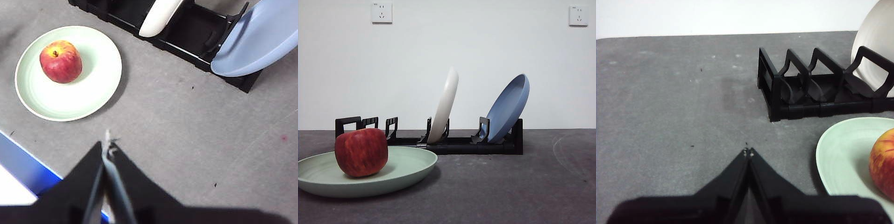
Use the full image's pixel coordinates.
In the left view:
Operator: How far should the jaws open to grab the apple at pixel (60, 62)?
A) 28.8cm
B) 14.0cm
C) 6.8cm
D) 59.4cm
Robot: C
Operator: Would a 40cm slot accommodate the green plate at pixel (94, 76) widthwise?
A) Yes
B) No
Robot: A
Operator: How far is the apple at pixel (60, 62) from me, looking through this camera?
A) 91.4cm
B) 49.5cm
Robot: B
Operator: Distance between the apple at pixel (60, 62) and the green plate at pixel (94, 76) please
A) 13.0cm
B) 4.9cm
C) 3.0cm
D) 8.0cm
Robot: D
